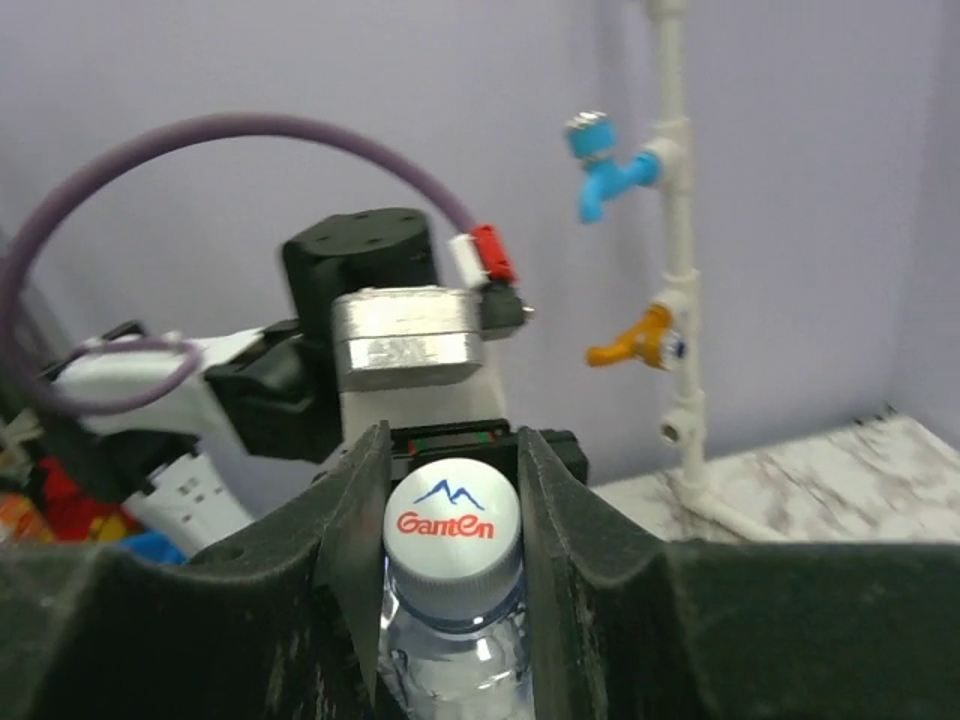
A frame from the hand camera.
The width across the white cap at x=452, y=518 works out to 2.7 centimetres.
Along the camera's viewing axis, the white cap at x=452, y=518 is 11.9 centimetres out.
